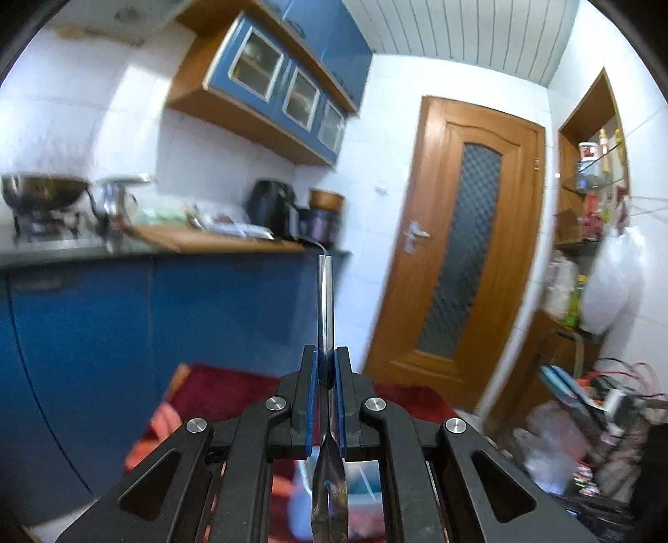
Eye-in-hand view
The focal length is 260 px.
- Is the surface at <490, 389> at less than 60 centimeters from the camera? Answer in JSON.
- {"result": false}
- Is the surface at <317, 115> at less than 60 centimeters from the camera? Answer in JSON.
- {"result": false}
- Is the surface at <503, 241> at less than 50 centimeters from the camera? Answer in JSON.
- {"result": false}
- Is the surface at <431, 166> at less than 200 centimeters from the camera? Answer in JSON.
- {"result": true}
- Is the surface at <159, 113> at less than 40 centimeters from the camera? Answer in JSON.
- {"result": false}
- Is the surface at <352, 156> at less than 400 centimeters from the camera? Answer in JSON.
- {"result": true}
